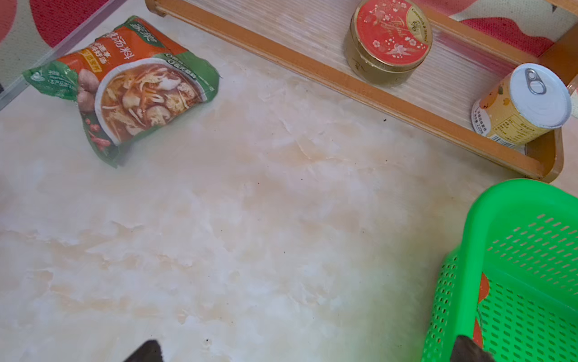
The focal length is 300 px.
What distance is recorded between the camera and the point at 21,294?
0.239 metres

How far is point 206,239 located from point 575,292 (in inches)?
13.53

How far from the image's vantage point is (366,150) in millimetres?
336

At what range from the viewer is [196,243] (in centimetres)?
27.2

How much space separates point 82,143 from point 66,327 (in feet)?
0.484

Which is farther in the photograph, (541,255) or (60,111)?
(60,111)

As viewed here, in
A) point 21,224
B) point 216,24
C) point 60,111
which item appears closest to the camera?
point 21,224

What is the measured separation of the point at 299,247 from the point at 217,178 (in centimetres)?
10.1

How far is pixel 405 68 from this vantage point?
34.1 centimetres

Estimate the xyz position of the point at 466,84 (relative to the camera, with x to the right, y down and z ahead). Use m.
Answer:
(0.238, -0.120, 0.394)

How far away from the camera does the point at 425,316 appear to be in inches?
10.93

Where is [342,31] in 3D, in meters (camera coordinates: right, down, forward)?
(0.072, -0.183, 0.397)

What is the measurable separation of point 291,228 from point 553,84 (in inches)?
12.88

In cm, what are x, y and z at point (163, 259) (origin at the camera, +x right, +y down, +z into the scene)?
(-10.6, 6.3, 26.3)

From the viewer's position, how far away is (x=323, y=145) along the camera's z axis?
33.0cm

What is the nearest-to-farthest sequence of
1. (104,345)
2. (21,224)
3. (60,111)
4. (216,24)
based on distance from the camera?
(104,345), (21,224), (60,111), (216,24)

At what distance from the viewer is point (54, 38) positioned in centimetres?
37.1

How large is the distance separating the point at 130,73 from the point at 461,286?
0.328 m

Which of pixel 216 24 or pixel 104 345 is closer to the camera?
pixel 104 345

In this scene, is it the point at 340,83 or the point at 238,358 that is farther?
the point at 340,83

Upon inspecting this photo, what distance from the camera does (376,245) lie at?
11.67 inches

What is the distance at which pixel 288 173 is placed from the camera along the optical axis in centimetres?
31.1

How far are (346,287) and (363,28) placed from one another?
0.265 metres
